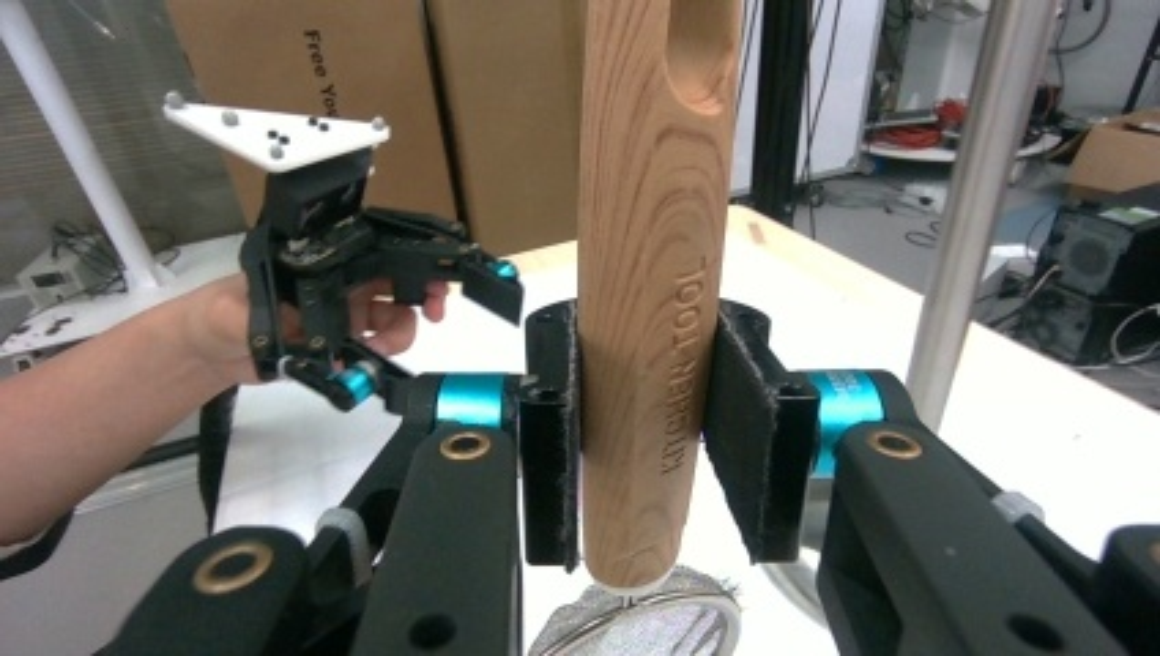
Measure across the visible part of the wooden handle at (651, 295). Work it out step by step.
True size: about 2.1 cm
Endpoints: (580, 292), (717, 299)
Apparent size = sqrt((717 - 580)^2 + (299 - 292)^2) = 137 px
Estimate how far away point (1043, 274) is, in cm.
148.2
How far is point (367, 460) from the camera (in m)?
0.40
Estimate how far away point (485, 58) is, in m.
1.72
